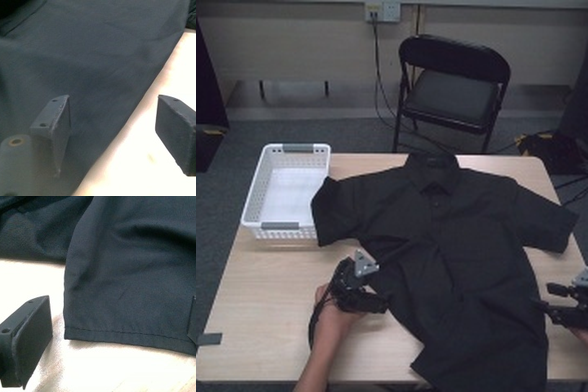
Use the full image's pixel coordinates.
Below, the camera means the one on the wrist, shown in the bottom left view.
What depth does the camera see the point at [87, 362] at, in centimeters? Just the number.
9.6
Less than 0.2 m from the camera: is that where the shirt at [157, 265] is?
yes
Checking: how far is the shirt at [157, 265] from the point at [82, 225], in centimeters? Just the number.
5.1
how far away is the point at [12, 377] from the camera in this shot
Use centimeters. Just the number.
6.2
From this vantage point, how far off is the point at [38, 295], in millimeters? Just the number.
107
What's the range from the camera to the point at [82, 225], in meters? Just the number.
0.103
